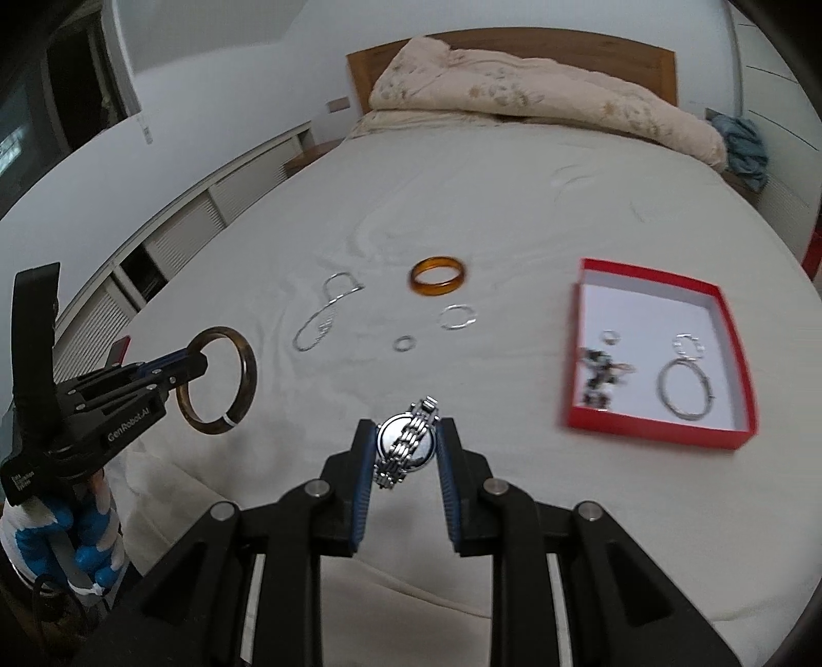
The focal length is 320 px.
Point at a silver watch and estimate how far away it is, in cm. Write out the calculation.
Position in the image: (406, 438)
Edges: (389, 418), (423, 465)
Apparent size = √((423 - 389)² + (465 - 418)²) = 58 px
Actual size ≈ 2.3 cm
Depth = focal length × actual size / apparent size = 320 × 2.3 / 58 = 12.7 cm
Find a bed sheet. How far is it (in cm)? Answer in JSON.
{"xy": [520, 202], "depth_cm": 51.2}
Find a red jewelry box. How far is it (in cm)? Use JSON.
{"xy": [649, 307], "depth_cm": 29.1}
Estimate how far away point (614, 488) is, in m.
0.192
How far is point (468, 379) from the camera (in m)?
0.294
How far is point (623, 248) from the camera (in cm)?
37.6
